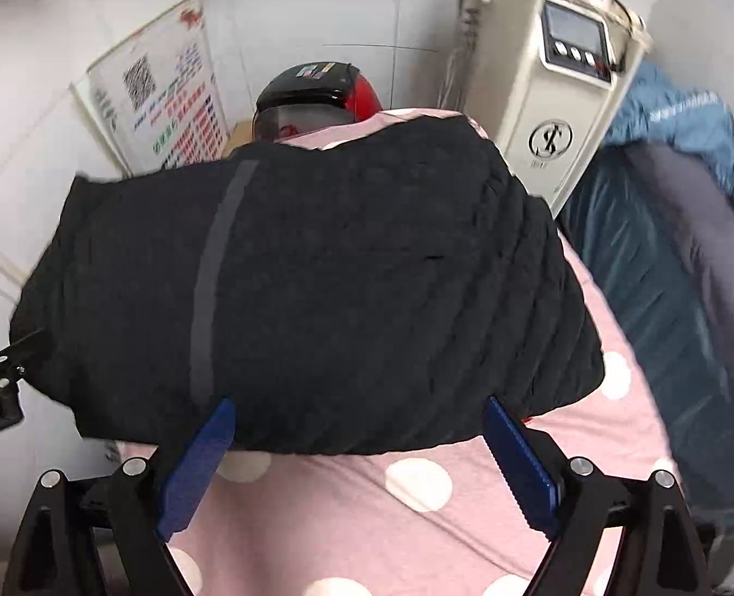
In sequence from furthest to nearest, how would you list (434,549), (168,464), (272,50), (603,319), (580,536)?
(272,50), (603,319), (434,549), (168,464), (580,536)

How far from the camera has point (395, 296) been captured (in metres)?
0.177

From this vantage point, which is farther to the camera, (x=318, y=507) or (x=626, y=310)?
(x=626, y=310)

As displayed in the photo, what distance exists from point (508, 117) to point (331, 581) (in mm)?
882

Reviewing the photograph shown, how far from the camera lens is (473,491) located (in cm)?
28.6

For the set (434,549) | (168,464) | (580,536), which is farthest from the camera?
(434,549)

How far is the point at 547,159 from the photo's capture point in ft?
2.440

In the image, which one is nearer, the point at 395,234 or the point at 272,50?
the point at 395,234

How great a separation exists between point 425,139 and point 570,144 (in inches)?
29.25

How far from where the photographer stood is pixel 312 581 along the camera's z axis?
8.95 inches

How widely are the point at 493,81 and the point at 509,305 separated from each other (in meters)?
0.710

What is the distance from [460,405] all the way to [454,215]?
116 mm

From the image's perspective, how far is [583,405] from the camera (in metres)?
0.342

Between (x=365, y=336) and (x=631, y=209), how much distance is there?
1104 mm

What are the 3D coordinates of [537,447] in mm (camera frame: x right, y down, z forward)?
(49, 42, 80)

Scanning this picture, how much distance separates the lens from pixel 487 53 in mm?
598

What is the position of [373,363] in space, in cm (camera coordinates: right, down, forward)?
(0.3, 3.3, 16.3)

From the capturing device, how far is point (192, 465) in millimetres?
76

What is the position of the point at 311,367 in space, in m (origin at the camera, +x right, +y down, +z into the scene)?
(-0.027, 0.033, 0.158)

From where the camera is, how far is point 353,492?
0.278 m

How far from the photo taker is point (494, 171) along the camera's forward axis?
0.232 meters

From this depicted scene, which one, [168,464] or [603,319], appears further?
[603,319]

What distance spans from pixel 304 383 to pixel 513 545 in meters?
0.299
